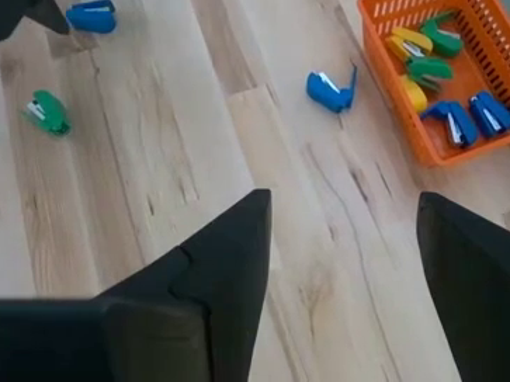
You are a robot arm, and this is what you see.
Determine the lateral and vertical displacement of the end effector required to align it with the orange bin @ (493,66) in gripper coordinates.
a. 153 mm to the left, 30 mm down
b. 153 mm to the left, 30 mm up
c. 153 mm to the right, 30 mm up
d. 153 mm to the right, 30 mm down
d.
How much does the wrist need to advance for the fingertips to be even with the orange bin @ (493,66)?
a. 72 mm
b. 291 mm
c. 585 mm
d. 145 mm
b.
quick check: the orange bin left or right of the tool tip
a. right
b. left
a.
